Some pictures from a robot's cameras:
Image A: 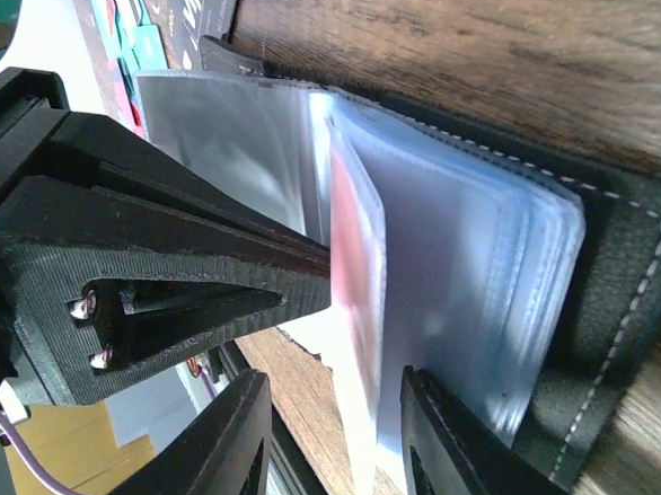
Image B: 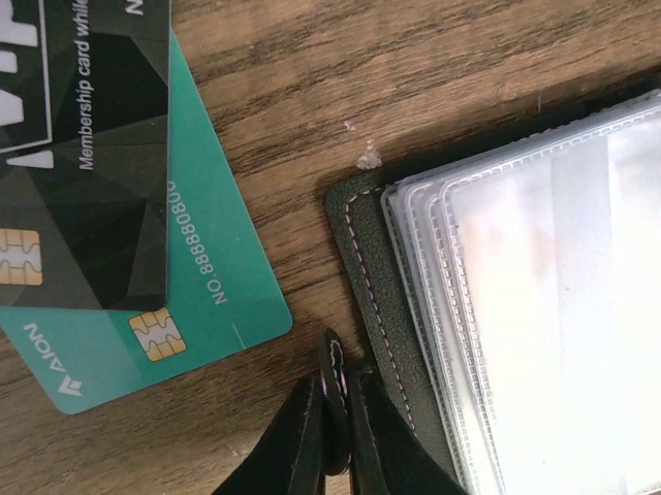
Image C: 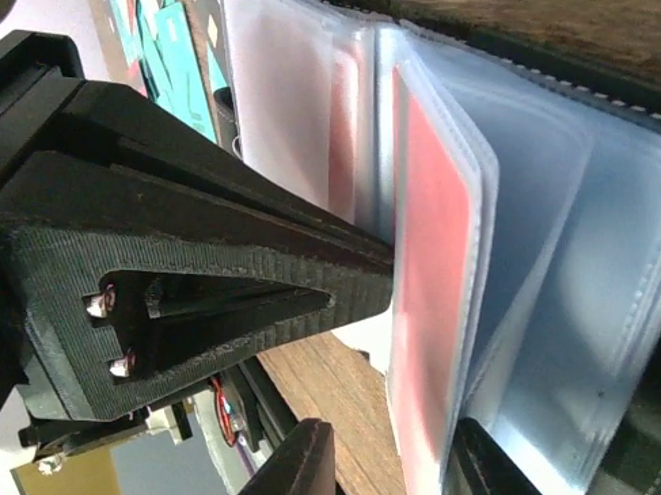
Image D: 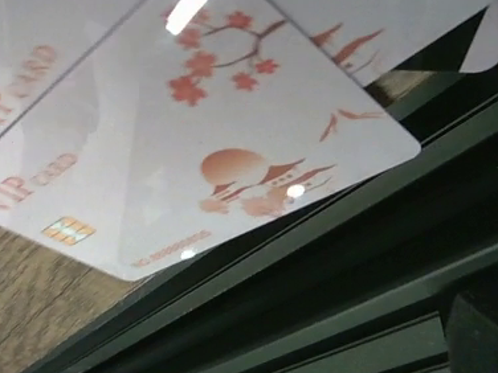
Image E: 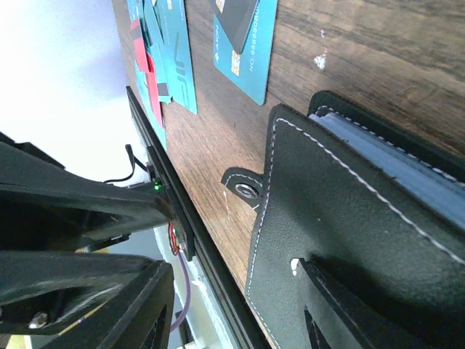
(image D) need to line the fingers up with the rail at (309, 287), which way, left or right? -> right
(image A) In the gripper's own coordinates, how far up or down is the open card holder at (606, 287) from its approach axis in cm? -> up 3.9
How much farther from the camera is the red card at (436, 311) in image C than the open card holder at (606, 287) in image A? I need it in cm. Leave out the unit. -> 3.0
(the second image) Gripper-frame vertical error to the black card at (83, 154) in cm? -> up 5.7
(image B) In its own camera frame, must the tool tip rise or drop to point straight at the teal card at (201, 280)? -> up
